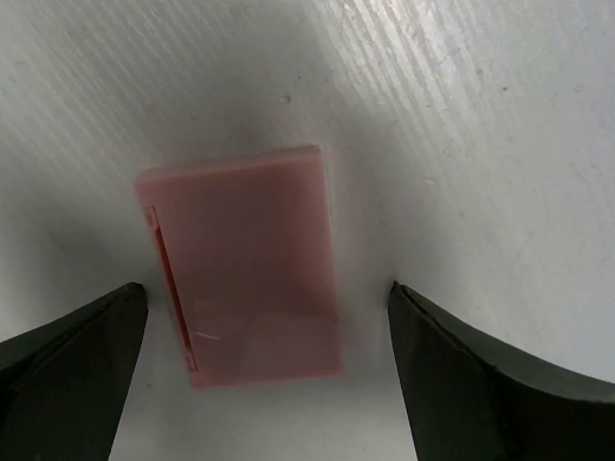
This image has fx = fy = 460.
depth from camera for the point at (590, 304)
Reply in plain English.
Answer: 15.4 cm.
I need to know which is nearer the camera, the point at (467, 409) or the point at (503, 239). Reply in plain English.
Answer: The point at (467, 409), by the look of it.
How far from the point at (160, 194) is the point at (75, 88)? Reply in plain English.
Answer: Close to 3.6 cm.
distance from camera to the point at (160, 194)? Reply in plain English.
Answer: Depth: 12.6 cm.
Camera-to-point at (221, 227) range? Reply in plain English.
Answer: Maybe 12.9 cm.
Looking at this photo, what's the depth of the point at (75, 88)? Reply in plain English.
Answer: Maybe 12.1 cm.
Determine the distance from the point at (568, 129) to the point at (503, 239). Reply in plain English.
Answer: About 3.5 cm apart.
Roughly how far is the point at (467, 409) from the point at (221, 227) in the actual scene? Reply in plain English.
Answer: Around 7.6 cm.
